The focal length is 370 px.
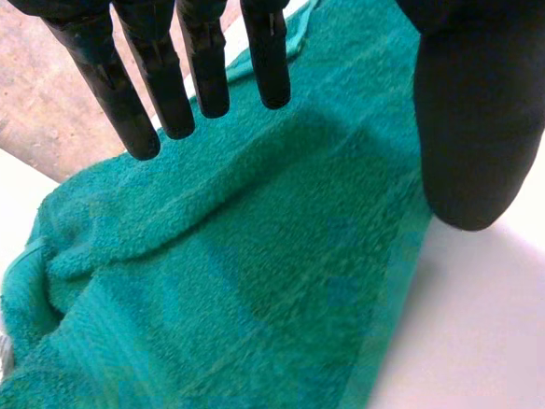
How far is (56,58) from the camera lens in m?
0.466

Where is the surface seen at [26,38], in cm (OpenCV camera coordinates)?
(-30.5, -20.5, 44.6)

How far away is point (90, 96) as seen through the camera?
1.634ft

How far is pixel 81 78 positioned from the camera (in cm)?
48.8

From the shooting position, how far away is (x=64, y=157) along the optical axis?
51.2 centimetres

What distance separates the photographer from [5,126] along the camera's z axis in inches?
18.49

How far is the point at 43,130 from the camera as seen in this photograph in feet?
1.605

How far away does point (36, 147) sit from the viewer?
1.617 feet

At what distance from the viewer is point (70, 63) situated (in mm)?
474

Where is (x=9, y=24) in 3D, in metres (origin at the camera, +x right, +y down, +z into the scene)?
(-0.317, -0.217, 0.435)

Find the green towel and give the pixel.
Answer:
[231, 287]
